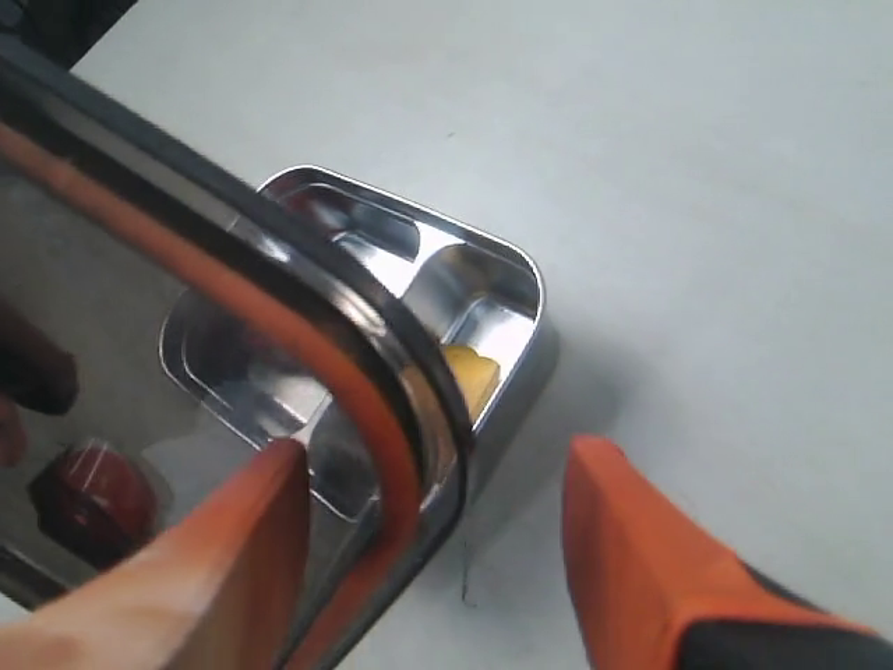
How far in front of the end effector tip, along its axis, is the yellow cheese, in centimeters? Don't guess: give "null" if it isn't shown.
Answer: 21.5 cm
